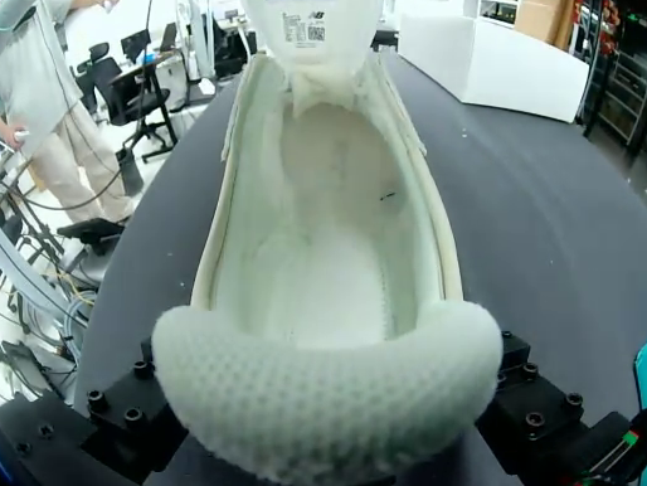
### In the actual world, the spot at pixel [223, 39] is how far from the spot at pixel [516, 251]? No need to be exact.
4.45 meters

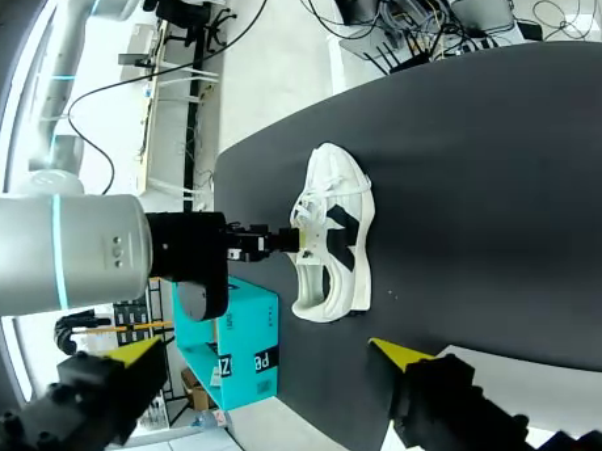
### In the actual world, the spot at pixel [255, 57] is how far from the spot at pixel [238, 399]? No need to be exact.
2.59 meters

